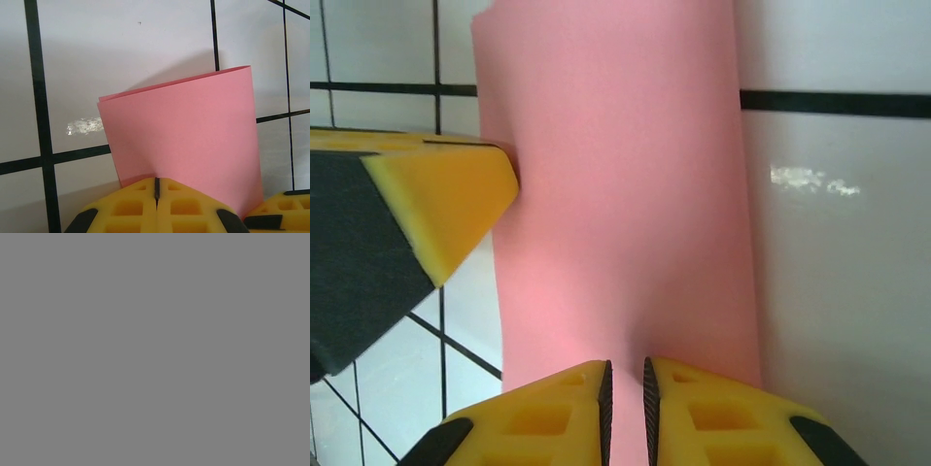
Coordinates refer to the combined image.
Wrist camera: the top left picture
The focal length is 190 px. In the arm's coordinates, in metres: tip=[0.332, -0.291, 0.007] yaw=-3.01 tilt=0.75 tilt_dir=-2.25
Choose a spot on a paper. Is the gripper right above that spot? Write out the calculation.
Paper: pixel (184, 136)
Going straight down, the gripper lands at: (153, 185)
Error right in the image ≈ 0.011 m
Error up in the image ≈ 0.025 m
Image right, in the arm's axes = (cos(yaw), sin(yaw)) = (cos(-3.01), sin(-3.01)) = (-0.991, -0.131)
Image up, in the arm's axes = (-sin(yaw), cos(yaw)) = (0.131, -0.991)
Move = error right · image right + error up · image up = 0.011 · (-0.991, -0.131) + 0.025 · (0.131, -0.991) = (-0.008, -0.026) m
Target = tip + move = (0.332, -0.291) + (-0.008, -0.026) = (0.324, -0.317) m
Length of the move = √((-0.008)² + (-0.026)²) = 0.027 m
Lined up (within 0.02 m)? 0.027 ≥ 0.02, so no
